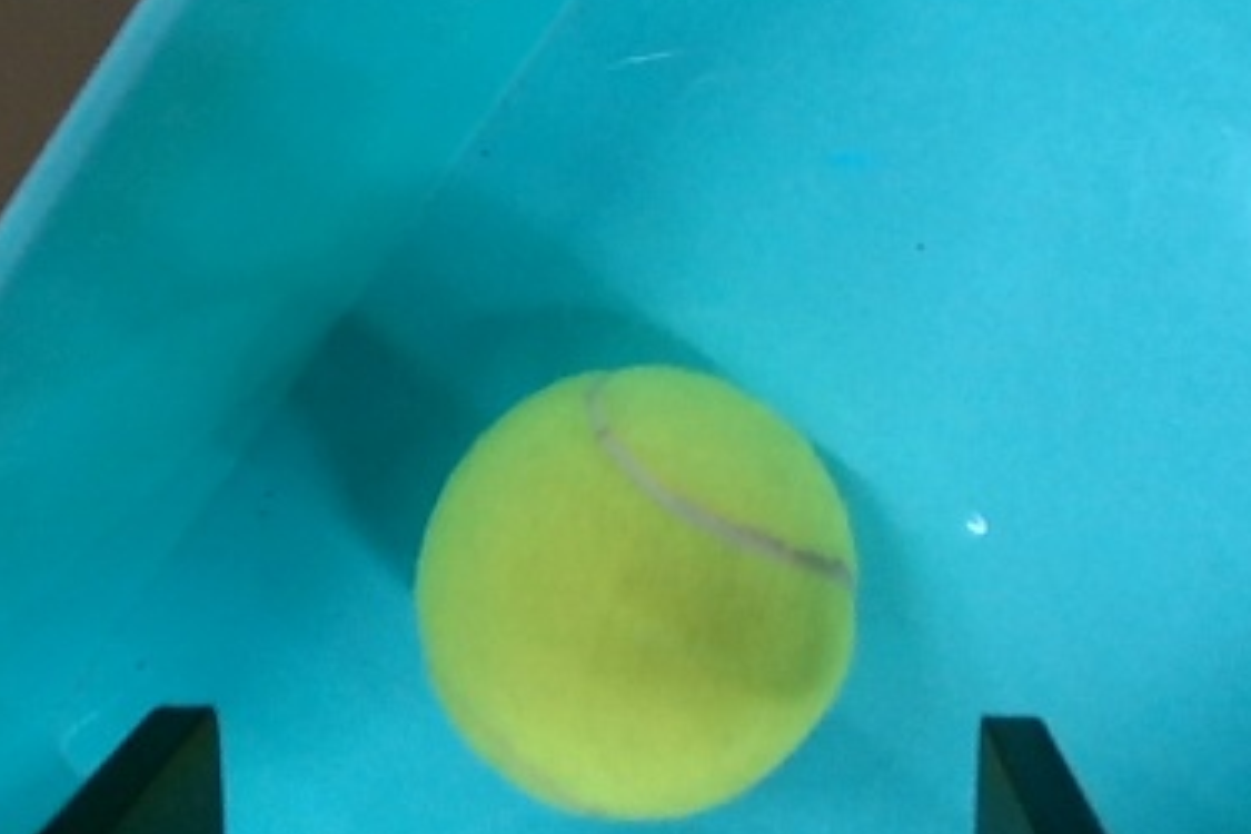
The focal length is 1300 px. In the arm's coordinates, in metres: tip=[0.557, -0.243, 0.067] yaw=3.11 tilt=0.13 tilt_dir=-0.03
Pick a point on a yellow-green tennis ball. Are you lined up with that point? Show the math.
Yellow-green tennis ball: at (638, 592)
Spot straight below the gripper: (643, 660)
Error right in the picture ≈ -0.001 m
Error up in the picture ≈ 0.010 m
Picture right, in the arm's axes = (cos(yaw), sin(yaw)) = (cos(3.11), sin(3.11)) = (-1.000, 0.032)
Picture up, in the arm's axes = (-sin(yaw), cos(yaw)) = (-0.032, -1.000)
Move = error right · picture right + error up · picture up = -0.001 · (-1.000, 0.032) + 0.010 · (-0.032, -1.000) = (0.001, -0.010) m
Target = tip + move = (0.557, -0.243) + (0.001, -0.010) = (0.558, -0.253) m
Length of the move = √(0.001² + (-0.010)²) = 0.010 m
Lined up (within 0.02 m)? 0.010 < 0.02, so yes
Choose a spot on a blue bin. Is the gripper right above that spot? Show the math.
Blue bin: at (258, 188)
Spot straight below the gripper: (643, 660)
Error right in the picture ≈ -0.047 m
Error up in the picture ≈ 0.071 m
Picture right, in the arm's axes = (cos(yaw), sin(yaw)) = (cos(3.11), sin(3.11)) = (-1.000, 0.032)
Picture up, in the arm's axes = (-sin(yaw), cos(yaw)) = (-0.032, -1.000)
Move = error right · picture right + error up · picture up = -0.047 · (-1.000, 0.032) + 0.071 · (-0.032, -1.000) = (0.045, -0.073) m
Target = tip + move = (0.557, -0.243) + (0.045, -0.073) = (0.602, -0.316) m
Length of the move = √(0.045² + (-0.073)²) = 0.086 m
Lined up (within 0.02 m)? 0.086 ≥ 0.02, so no
